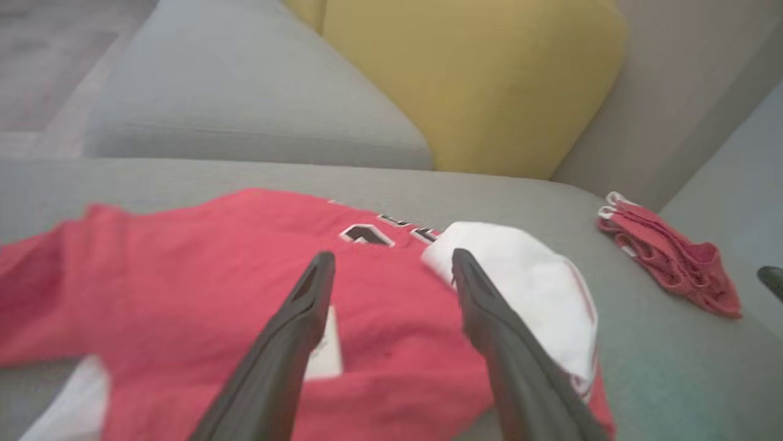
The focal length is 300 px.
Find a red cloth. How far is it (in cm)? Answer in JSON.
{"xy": [683, 264], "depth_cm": 33.2}
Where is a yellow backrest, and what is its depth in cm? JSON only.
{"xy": [496, 69], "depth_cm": 53.0}
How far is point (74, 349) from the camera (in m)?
0.12
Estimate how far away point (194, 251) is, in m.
0.15
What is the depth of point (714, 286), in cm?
33.4
